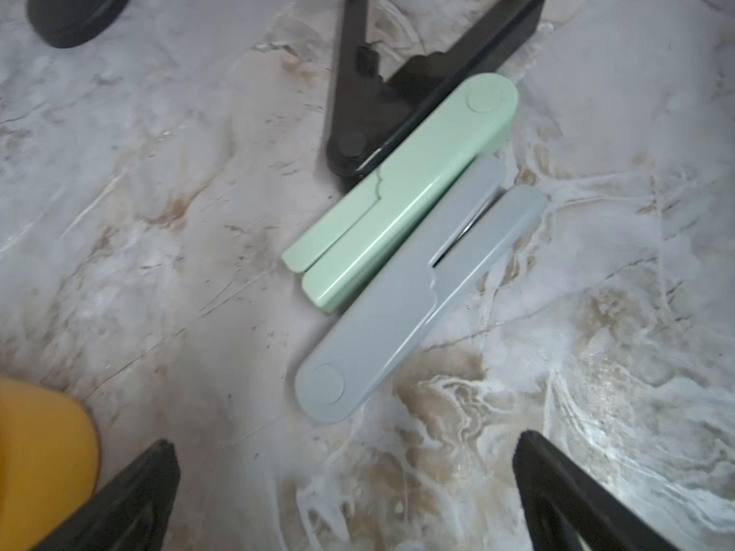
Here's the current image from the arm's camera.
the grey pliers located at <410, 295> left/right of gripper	right
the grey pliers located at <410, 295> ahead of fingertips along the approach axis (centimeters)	7.2
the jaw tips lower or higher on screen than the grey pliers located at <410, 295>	lower
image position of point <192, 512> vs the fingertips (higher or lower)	lower
